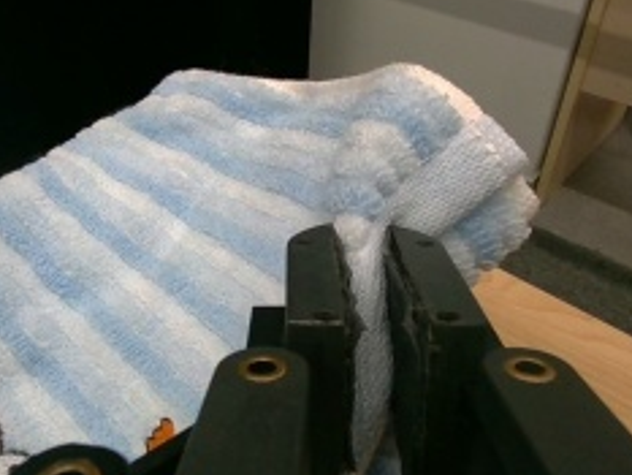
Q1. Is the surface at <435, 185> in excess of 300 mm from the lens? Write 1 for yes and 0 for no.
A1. 0

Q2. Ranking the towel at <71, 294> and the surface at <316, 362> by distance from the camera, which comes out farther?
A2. the towel at <71, 294>

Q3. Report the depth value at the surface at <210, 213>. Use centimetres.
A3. 16.5 cm

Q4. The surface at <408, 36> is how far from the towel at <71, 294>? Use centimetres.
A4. 140.4 cm

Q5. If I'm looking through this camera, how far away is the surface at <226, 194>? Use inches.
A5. 6.6 in

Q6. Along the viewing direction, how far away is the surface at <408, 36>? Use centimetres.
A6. 142.9 cm

